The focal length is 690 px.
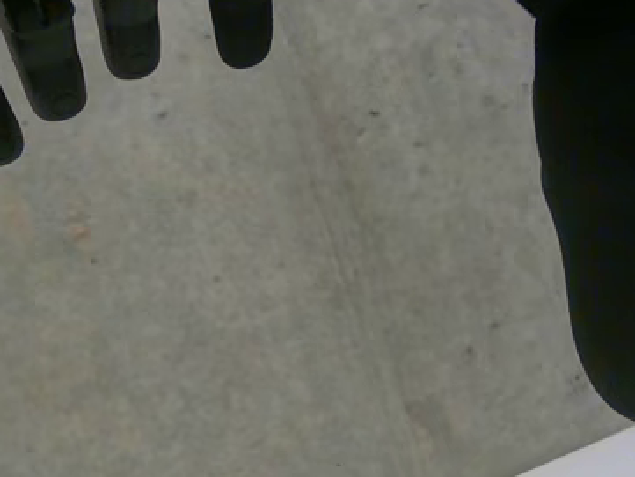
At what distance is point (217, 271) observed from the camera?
2.294 feet

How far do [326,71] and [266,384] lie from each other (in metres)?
0.329

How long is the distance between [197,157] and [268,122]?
0.081 m

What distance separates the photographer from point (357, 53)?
745mm

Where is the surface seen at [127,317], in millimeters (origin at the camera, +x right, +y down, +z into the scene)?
(-190, 79, 675)

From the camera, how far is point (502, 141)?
2.560 ft

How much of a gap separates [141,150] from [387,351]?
1.079 feet

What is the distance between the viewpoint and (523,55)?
0.790 meters

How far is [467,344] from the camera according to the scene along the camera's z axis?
0.761 m

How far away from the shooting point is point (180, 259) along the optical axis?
0.690m

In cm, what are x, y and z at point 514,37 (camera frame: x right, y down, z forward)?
(20.9, -21.3, 78.8)

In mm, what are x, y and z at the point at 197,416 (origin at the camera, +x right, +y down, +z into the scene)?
(-123, 182, 686)

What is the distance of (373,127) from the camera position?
29.38 inches

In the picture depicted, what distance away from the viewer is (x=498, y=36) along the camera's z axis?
784 mm

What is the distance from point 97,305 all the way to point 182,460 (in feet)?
0.590

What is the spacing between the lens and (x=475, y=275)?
30.19 inches

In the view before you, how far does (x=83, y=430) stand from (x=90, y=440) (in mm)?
13

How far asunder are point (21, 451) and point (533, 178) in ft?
2.008
